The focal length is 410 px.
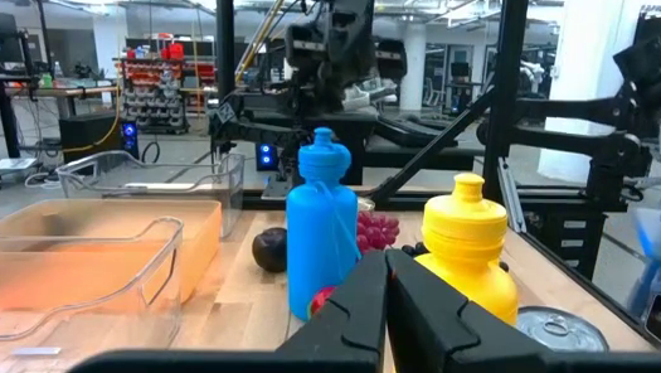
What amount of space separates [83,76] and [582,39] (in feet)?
17.18

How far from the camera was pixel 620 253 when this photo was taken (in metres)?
2.56

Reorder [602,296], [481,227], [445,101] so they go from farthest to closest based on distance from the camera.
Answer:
[445,101] > [602,296] > [481,227]

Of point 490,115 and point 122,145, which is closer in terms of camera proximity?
point 490,115

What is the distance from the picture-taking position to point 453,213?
220 mm

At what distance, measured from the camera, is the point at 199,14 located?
4.69 m

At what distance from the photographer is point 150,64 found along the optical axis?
4.84m

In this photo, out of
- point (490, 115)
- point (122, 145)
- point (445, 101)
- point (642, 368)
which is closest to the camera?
point (642, 368)

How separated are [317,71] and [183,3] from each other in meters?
4.80

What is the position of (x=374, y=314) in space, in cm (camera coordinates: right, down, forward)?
(0.7, 2.2, 6.8)

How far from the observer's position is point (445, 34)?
4.50 meters

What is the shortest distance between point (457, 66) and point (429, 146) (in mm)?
4079

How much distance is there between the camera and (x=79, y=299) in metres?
0.44

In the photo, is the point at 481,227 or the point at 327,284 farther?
the point at 327,284

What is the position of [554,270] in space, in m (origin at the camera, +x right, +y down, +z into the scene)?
(0.308, 0.115, 0.543)

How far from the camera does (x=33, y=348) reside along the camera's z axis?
38.6cm

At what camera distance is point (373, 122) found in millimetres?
1107

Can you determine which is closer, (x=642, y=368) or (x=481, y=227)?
(x=642, y=368)

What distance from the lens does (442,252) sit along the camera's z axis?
23.3 cm

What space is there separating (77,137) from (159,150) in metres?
0.85

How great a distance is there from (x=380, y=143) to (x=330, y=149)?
0.77m

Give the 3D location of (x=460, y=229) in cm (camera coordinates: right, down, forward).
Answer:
(7.1, 2.4, 22.0)

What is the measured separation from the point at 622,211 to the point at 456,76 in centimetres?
395.1
